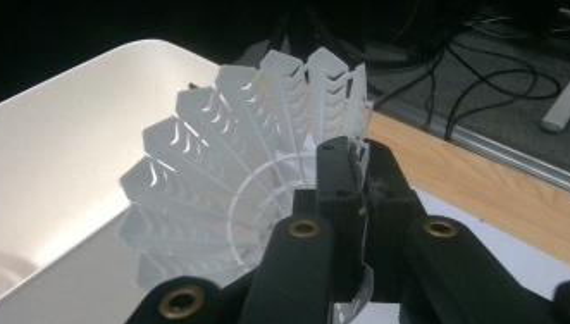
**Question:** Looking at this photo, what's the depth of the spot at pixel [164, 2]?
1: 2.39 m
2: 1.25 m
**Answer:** 2: 1.25 m

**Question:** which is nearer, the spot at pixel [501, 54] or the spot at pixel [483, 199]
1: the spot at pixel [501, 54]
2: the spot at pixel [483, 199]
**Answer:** 2: the spot at pixel [483, 199]

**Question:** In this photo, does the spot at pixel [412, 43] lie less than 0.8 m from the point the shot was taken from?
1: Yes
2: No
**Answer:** 2: No

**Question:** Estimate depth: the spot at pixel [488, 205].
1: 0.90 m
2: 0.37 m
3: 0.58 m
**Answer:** 2: 0.37 m

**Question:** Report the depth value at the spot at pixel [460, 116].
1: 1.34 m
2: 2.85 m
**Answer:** 1: 1.34 m

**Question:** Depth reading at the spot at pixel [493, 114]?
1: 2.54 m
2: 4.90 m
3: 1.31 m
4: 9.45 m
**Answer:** 3: 1.31 m

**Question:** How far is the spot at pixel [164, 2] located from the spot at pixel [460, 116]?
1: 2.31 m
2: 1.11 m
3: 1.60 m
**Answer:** 2: 1.11 m

